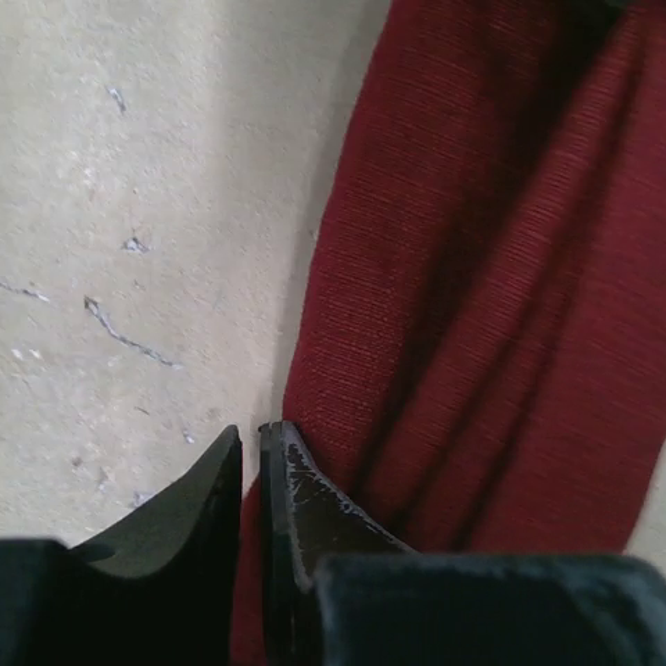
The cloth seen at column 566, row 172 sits 0.095m from the gripper's fingertips.
